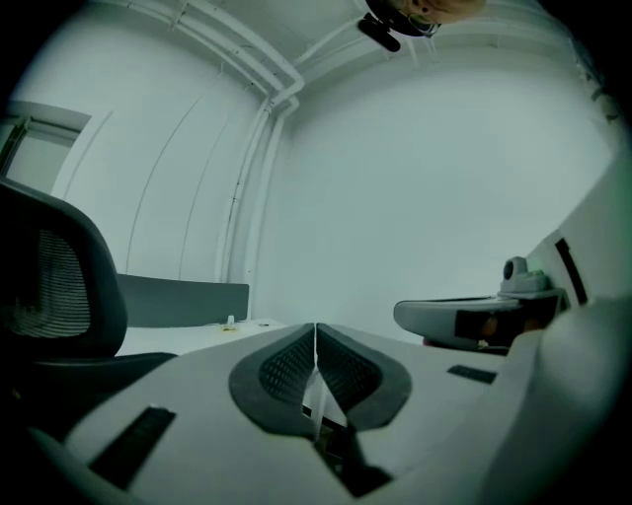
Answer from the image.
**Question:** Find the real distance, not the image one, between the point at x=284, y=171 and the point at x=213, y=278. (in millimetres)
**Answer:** Best guess: 1140 mm.

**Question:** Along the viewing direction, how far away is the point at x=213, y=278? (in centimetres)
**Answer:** 77.9 cm or so.

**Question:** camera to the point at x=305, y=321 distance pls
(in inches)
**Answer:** 36.9 in.

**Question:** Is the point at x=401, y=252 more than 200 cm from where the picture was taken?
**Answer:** No

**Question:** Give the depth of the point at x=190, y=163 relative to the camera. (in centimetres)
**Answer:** It's 67.7 cm away.

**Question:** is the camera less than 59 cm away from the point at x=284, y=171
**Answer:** No

